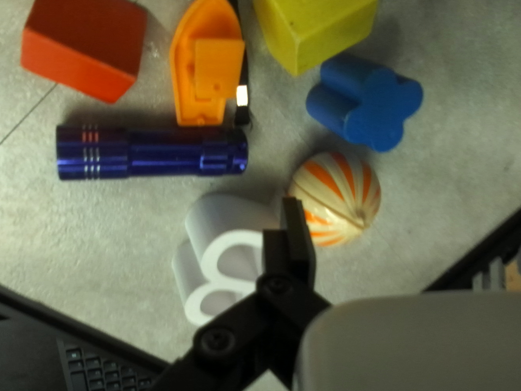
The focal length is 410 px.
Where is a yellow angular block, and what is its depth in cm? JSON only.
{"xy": [312, 25], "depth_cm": 16.3}
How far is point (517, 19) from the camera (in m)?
0.241
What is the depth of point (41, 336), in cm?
46.1
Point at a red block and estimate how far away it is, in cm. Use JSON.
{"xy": [85, 30], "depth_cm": 14.8}
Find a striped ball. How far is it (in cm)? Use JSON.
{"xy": [335, 186], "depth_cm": 21.0}
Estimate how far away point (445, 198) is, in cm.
29.7
